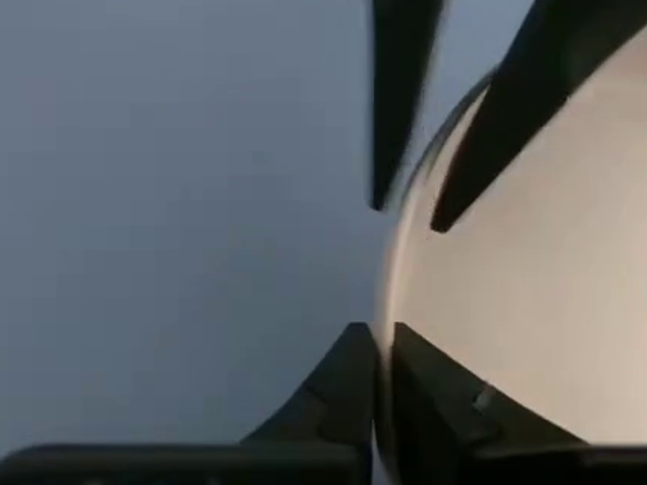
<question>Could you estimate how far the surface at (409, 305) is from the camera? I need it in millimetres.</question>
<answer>113 millimetres.</answer>
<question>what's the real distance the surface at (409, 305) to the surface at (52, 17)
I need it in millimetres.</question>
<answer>224 millimetres.</answer>
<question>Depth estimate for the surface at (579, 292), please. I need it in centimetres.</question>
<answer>13.5 centimetres.</answer>
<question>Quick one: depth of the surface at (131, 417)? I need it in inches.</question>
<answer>7.4 inches.</answer>
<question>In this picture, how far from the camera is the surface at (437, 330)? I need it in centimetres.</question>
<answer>11.6 centimetres.</answer>
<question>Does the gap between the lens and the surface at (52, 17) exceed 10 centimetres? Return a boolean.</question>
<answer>True</answer>
